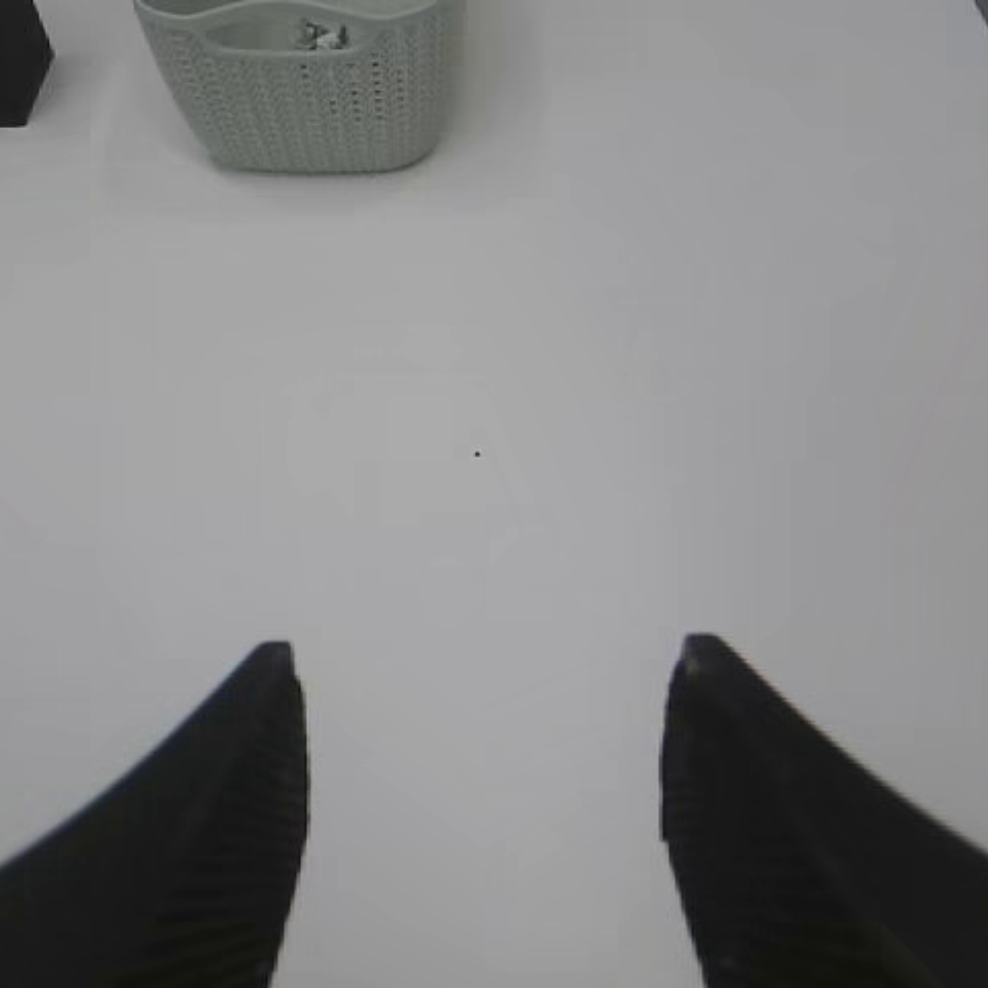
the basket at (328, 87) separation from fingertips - 16 inches
